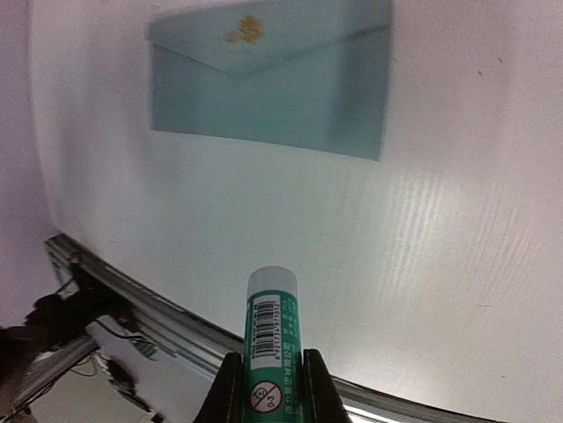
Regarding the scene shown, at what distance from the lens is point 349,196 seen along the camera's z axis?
20.3cm

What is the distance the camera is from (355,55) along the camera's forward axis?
16.3 centimetres

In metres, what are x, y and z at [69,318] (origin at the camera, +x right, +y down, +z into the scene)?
(-0.339, 0.175, 0.399)

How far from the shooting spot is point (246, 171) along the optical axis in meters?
0.231

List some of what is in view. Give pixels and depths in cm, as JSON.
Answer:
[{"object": "green-and-white glue stick", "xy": [271, 335], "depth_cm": 9.1}]

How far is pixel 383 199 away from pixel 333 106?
0.069 metres

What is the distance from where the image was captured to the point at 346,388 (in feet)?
0.951

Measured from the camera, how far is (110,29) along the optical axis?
0.232m

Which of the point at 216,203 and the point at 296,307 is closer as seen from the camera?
the point at 296,307

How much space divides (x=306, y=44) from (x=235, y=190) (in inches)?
4.93

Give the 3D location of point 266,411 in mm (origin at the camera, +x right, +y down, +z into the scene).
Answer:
(-3, 55, 71)

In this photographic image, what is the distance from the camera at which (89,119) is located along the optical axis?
0.294m

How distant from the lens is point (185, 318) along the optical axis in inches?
14.11

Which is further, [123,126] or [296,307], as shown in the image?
[123,126]

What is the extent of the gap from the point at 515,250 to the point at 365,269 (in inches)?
4.52

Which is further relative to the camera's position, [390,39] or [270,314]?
[390,39]

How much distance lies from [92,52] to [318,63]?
0.250 metres

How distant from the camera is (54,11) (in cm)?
25.8
